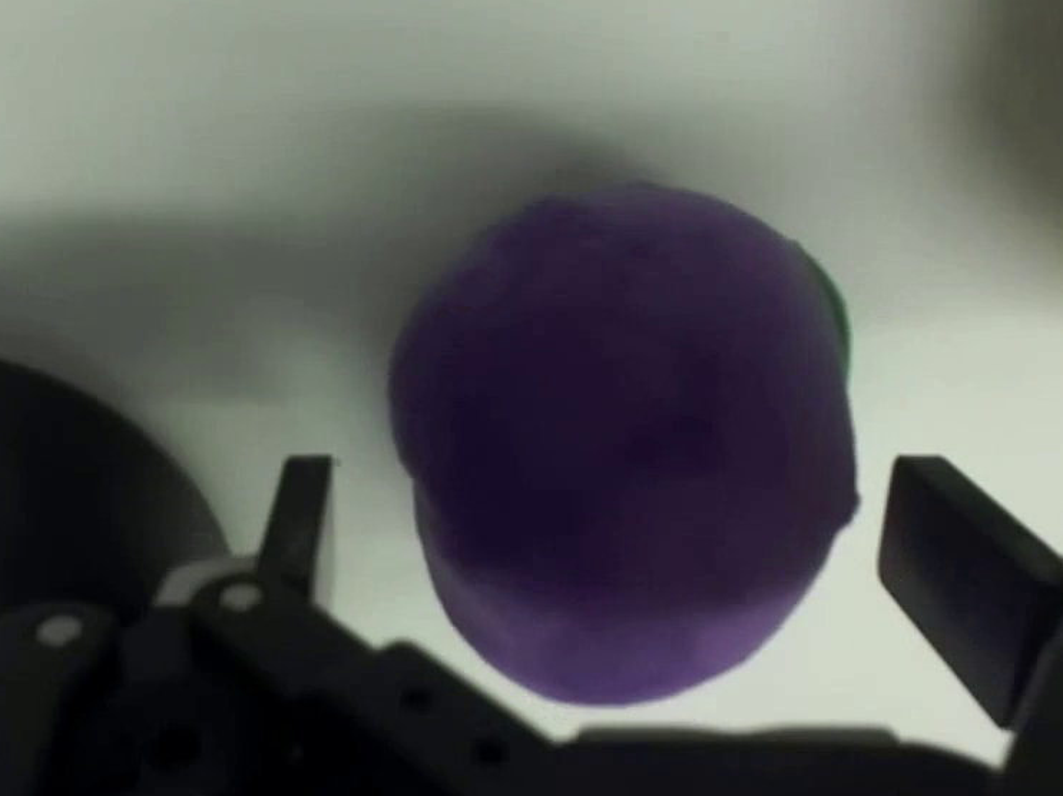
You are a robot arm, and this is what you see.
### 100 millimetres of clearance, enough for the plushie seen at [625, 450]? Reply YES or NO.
YES

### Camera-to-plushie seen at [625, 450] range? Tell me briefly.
Around 133 millimetres.

